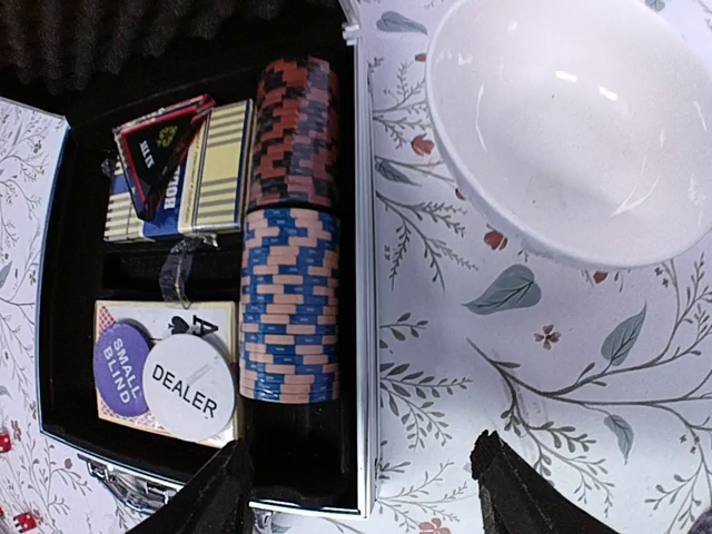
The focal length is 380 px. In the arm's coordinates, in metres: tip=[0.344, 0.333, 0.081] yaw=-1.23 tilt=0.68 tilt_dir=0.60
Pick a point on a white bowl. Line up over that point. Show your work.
White bowl: at (570, 106)
Going straight down, the gripper lands at: (392, 417)
Gap right in the image ≈ 0.092 m
Gap up in the image ≈ 0.133 m
Image right, in the arm's axes = (cos(yaw), sin(yaw)) = (cos(-1.23), sin(-1.23)) = (0.334, -0.942)
Image up, in the arm's axes = (-sin(yaw), cos(yaw)) = (0.942, 0.334)
Move = gap right × image right + gap up × image up = 0.092 × (0.334, -0.942) + 0.133 × (0.942, 0.334) = (0.156, -0.042) m
Goal = tip + move = (0.344, 0.333) + (0.156, -0.042) = (0.500, 0.291) m
Distance to move = √(0.156² + (-0.042)²) = 0.162 m
Lined up before the move (within 0.02 m)? 0.162 ≥ 0.02, so no
